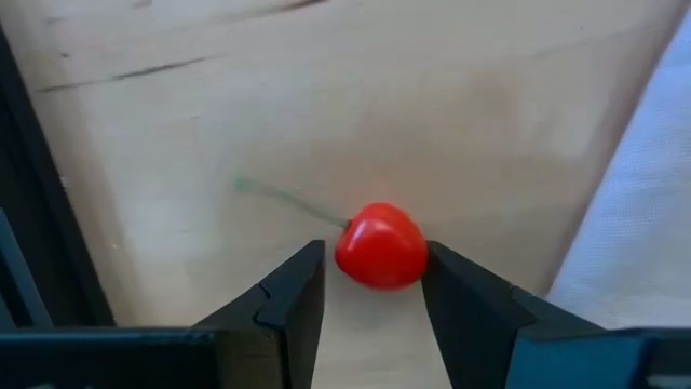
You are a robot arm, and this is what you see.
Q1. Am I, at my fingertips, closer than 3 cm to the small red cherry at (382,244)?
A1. yes

